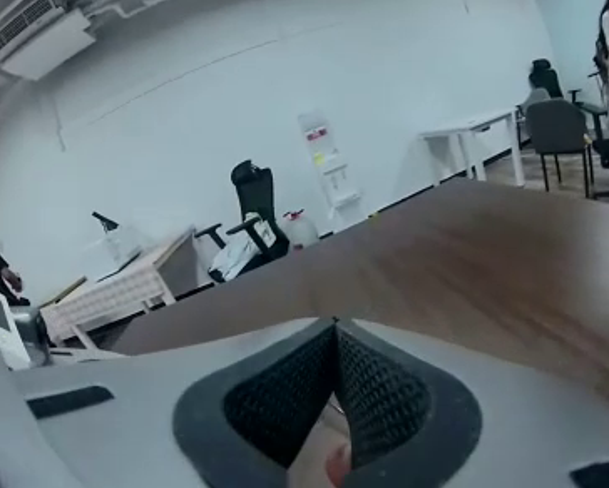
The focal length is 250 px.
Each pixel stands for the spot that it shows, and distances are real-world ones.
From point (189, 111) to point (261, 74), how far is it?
2.482 feet

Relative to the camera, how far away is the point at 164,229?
95.42 inches

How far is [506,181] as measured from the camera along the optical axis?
6.723ft

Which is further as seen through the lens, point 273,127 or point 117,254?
point 273,127

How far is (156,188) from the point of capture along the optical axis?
2293mm

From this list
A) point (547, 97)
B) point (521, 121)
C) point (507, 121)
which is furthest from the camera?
point (521, 121)

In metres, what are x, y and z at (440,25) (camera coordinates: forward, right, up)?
(1.944, 1.487, 2.416)

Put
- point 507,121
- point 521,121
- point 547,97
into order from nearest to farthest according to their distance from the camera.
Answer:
point 507,121 < point 547,97 < point 521,121

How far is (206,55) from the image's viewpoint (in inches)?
76.15

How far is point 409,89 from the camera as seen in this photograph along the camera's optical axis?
7.148 ft

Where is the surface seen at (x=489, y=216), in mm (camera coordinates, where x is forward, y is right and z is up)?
(471, 404, 49)

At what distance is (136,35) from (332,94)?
2068 millimetres

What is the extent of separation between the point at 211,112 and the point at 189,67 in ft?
1.64

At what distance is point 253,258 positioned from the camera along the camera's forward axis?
67.31 inches

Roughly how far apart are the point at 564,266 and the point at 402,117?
2.49m

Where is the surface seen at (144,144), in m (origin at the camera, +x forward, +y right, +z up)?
(2.151, -1.557, 0.890)

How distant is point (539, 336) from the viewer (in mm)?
221

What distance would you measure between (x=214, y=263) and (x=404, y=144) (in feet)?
6.95

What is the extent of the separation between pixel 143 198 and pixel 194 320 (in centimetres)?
221.0

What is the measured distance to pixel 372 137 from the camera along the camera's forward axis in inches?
91.31

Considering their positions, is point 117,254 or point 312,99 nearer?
point 117,254

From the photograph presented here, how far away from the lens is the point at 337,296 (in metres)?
0.49

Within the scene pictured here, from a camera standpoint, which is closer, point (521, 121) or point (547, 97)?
point (547, 97)
